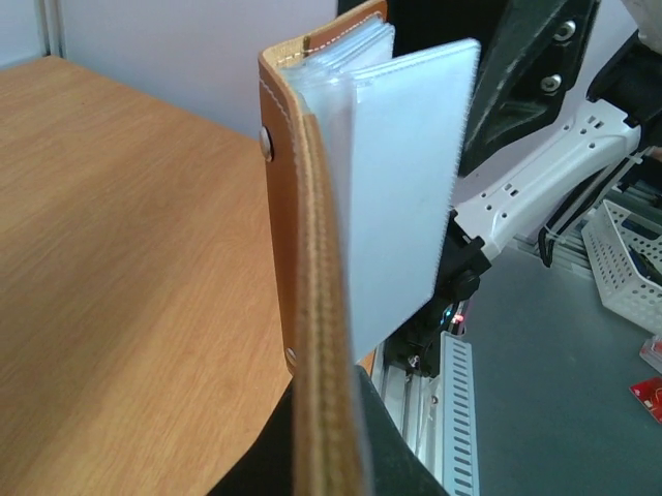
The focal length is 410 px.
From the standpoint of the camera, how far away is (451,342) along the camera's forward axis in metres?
0.537

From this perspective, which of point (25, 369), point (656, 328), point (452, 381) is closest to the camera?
point (25, 369)

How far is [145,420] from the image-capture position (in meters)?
0.357

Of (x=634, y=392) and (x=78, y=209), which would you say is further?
(x=634, y=392)

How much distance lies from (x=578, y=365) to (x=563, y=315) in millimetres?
96

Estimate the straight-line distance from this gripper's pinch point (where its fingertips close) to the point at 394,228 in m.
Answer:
0.045

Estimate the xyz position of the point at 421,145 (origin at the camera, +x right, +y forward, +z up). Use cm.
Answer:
(2.4, 10.3, 2.5)

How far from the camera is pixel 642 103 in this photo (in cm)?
39.0

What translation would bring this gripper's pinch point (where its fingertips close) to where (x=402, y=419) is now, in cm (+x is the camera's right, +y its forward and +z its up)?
(8.1, 34.2, -15.5)

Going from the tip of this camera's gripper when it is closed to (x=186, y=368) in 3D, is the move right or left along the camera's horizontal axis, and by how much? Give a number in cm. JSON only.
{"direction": "left", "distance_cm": 14.1}

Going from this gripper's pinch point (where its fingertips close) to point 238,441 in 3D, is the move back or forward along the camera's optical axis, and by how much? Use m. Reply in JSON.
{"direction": "forward", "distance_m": 0.273}

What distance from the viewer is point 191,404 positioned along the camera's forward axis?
37.9 cm

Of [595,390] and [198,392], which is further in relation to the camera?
[595,390]

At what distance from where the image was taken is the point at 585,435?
19.55 inches

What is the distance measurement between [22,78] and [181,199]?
1.224 ft

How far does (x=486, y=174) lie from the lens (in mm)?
743

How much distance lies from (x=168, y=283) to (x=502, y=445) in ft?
1.379

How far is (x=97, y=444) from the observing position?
332mm

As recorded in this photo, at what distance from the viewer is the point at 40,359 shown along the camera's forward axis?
36.5 centimetres

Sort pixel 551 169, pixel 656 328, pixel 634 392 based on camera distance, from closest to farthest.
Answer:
pixel 551 169 < pixel 634 392 < pixel 656 328

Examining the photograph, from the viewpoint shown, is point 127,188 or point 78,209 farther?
point 127,188

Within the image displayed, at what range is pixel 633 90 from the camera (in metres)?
0.396

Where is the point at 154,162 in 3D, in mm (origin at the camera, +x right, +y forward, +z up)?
(-263, 612, 125)

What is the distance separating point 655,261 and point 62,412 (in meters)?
1.074

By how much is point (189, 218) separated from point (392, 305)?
0.475 m

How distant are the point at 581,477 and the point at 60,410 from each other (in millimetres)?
539

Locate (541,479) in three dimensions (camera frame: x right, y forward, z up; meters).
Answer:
(0.231, 0.434, -0.254)
